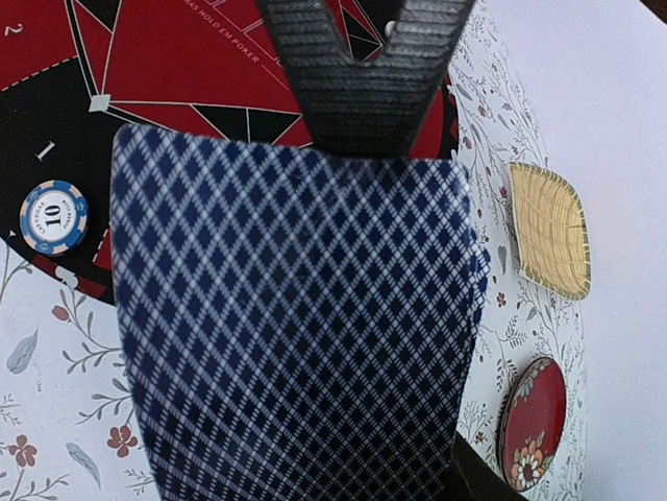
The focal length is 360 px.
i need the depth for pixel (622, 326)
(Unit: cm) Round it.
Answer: 40 centimetres from the camera.
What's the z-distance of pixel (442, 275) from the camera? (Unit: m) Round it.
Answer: It's 0.06 metres away.
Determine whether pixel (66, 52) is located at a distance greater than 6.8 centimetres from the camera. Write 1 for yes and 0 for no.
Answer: 1
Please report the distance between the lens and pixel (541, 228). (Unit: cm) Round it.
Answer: It's about 40 centimetres away.
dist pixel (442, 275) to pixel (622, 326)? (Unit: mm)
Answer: I'd say 534 millimetres.
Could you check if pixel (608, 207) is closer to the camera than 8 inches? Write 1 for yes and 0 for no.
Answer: 0
